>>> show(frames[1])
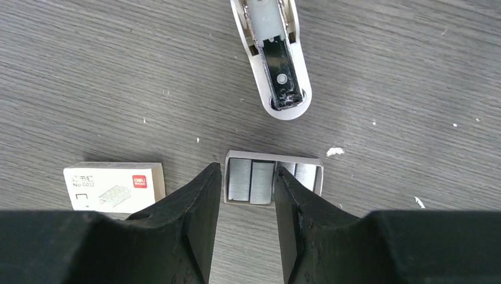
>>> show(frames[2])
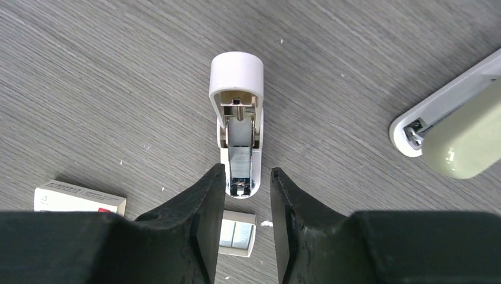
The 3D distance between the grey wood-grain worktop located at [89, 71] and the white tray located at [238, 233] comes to 15.1 cm.
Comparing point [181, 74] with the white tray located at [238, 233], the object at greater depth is the white tray located at [238, 233].
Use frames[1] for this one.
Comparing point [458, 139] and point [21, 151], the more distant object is point [21, 151].
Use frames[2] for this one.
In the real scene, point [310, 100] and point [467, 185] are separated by 13.7 cm, point to point.
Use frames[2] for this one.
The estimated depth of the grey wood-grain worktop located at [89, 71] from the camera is 16.2 cm.
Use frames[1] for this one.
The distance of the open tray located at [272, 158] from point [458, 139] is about 10.8 cm.
